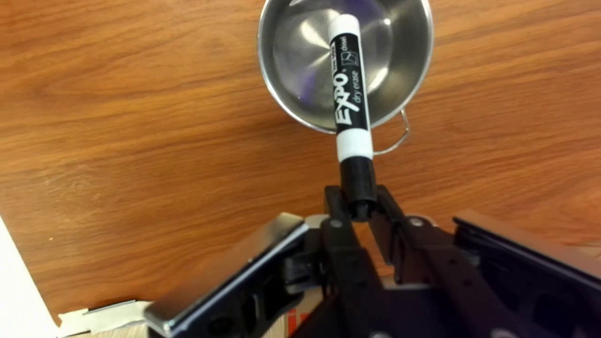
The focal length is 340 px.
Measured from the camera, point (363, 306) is 7.7 cm away.
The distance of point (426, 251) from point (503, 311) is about 2.8 cm.
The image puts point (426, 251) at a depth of 10.1 cm.
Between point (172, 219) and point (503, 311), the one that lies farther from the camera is point (172, 219).
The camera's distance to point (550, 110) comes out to 27.2 cm.
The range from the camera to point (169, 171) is 28.3 cm.
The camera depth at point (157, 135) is 27.2 cm.
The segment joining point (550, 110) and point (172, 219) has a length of 32.2 cm.
